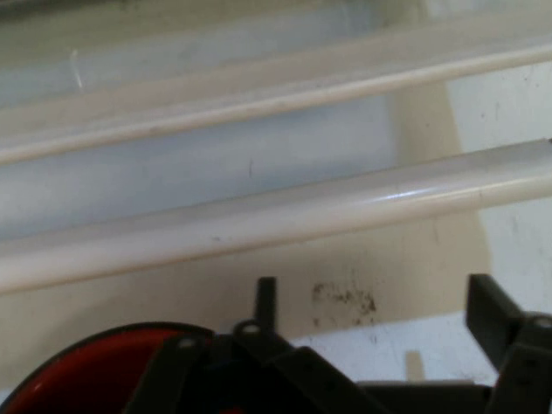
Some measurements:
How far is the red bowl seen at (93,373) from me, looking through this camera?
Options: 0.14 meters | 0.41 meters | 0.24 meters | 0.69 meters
0.24 meters
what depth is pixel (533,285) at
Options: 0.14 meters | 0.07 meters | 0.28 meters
0.28 meters
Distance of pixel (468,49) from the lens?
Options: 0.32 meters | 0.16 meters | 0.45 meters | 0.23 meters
0.16 meters
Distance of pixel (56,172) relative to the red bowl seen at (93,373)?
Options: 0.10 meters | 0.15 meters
0.15 meters
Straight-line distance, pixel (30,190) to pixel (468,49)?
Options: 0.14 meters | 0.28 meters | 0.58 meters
0.28 meters
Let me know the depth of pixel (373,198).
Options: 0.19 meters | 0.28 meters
0.19 meters
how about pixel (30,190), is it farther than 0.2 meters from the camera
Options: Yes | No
Yes
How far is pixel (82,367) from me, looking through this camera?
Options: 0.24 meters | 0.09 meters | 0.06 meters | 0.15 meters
0.24 meters
